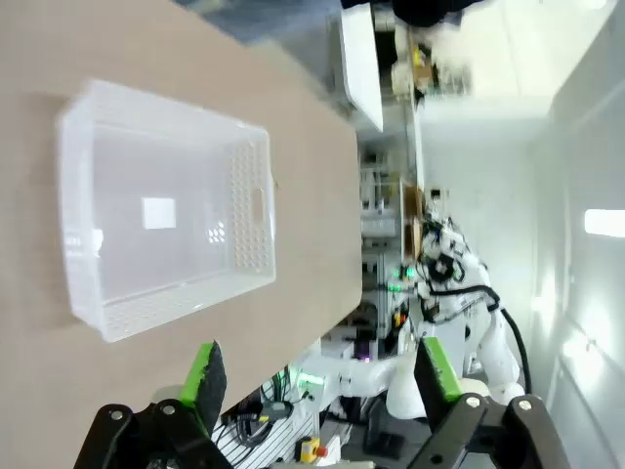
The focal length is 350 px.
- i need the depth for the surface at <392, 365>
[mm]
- 1008 mm
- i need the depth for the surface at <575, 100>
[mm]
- 2692 mm
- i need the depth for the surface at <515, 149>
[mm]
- 4149 mm
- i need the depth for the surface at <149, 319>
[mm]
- 303 mm
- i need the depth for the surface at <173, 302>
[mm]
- 356 mm
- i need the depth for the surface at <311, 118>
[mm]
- 774 mm
